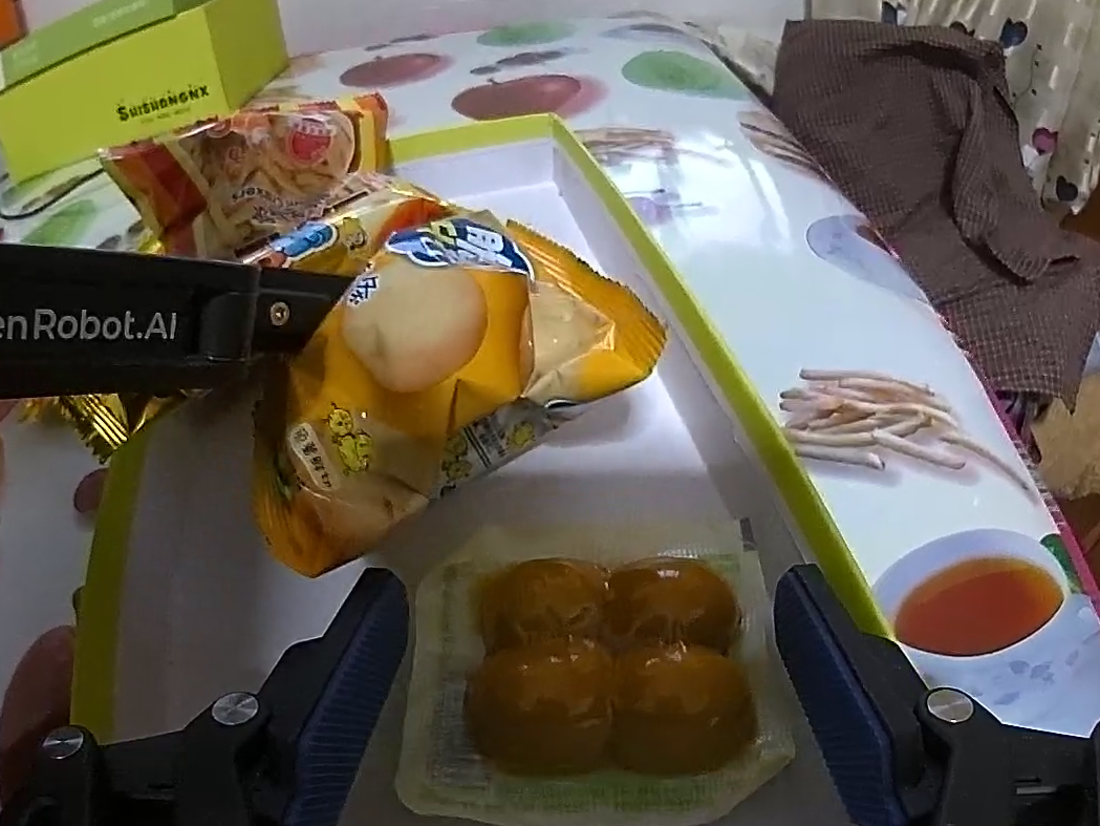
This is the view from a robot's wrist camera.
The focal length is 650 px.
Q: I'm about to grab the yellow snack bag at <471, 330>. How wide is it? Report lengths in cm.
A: about 4.7 centimetres
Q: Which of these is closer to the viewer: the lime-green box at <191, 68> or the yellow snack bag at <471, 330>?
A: the yellow snack bag
